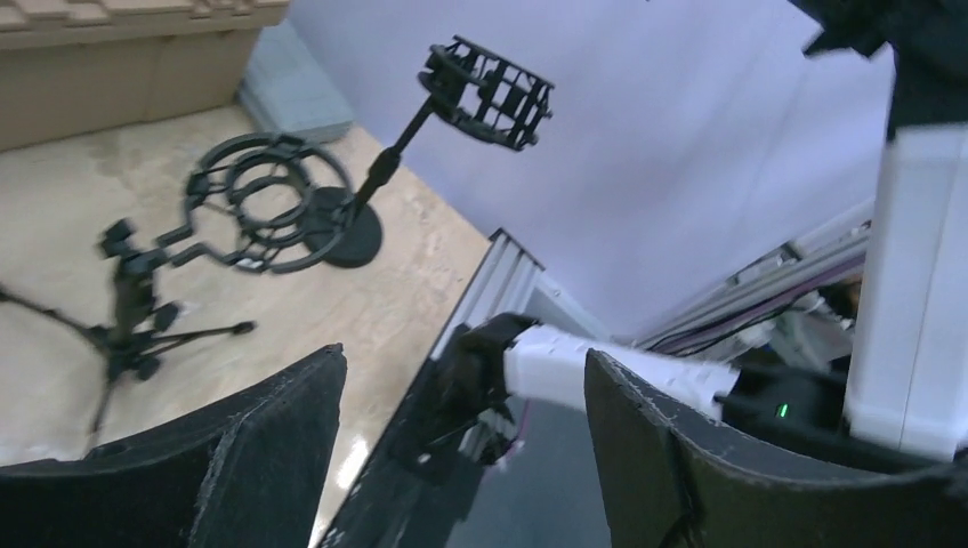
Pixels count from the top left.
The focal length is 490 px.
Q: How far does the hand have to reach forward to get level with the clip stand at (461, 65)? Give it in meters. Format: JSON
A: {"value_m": 0.284}
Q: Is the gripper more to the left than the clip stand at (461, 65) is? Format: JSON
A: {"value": false}
